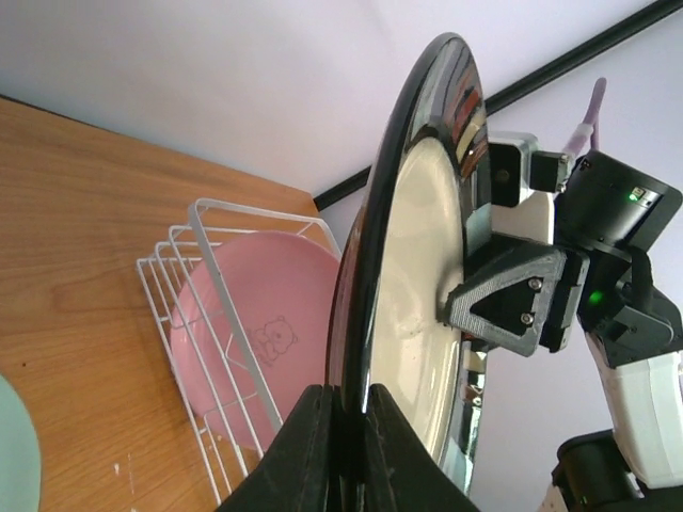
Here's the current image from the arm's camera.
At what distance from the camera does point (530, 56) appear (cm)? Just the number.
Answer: 77.0
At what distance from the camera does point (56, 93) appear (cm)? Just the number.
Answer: 41.8
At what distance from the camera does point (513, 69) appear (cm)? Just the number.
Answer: 79.9
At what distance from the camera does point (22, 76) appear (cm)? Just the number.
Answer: 38.5
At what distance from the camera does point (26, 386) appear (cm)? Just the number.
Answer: 28.7
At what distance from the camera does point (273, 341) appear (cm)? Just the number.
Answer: 39.4
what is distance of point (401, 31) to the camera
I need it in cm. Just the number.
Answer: 55.3
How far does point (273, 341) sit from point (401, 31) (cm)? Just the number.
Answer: 43.8
